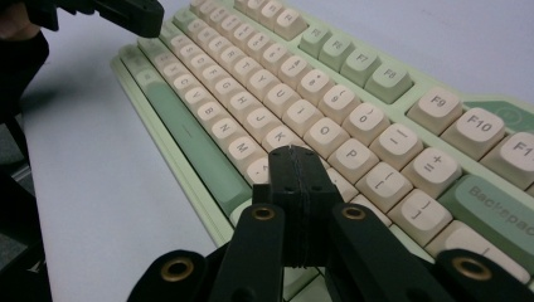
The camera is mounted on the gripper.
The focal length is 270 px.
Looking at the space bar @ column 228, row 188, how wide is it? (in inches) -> 0.6 in
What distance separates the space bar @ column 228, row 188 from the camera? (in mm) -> 139 mm
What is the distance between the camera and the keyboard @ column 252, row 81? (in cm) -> 17.3 cm
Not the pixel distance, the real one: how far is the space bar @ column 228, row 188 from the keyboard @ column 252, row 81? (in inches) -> 2.9 in
